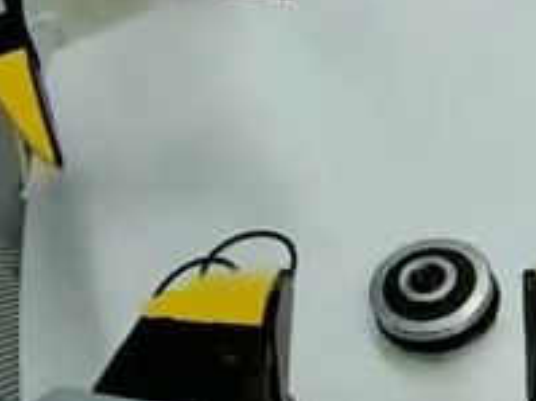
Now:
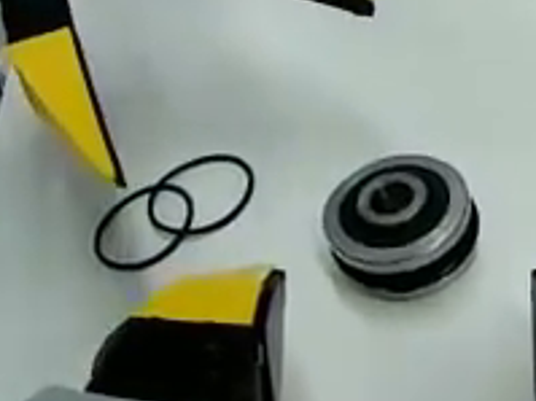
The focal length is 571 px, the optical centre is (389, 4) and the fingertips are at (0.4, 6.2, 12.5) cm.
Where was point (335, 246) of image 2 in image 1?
[377, 314]
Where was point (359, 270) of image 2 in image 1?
[396, 336]
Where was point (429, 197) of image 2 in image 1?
[459, 279]
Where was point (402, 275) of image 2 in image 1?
[434, 342]
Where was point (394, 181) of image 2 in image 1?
[429, 264]
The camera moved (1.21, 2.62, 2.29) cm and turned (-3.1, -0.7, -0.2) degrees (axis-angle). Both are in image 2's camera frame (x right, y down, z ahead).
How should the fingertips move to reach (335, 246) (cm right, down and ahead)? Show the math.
Same point in image 1: (377, 314)
Lens distortion: significant, but it mostly cancels in the depth
Without the rotation = (377, 314) rotated by (3.1, 0.7, 0.2) degrees = (383, 275)
Shift in x = 383 − 335 = 48 px
Pixels from centre = 383 − 389 = -6 px
Depth = (focal length × move right − pixels from centre × move ahead) / shift = (571 × 1.21 − (-6) × 2.29) / 48 = (690.91 − (-13.74)) / 48 = 704.65 / 48 = 14.7 cm
Right of the camera ≈ -1.5 cm
Down from the camera ≈ 6.7 cm
Offset = (right, down, depth) − fingertips = (-1.5, 6.7, 14.7) − (0.4, 6.2, 12.5) = (-1.9, 0.5, 2.2) cm
Would closing now pinch that exact spot? no
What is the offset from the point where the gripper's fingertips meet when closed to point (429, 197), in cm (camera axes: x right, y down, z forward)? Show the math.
Same point in image 1: (459, 279)
Lens distortion: too large to triangulate
Depth ≈ 14.8 cm
Right of the camera ≈ 1.1 cm
Down from the camera ≈ 5.2 cm
Offset = (right, down, depth) − fingertips = (1.1, 5.2, 14.8) − (0.4, 6.2, 12.5) = (0.7, -1.0, 2.3) cm
Would closing now pinch that exact spot? no
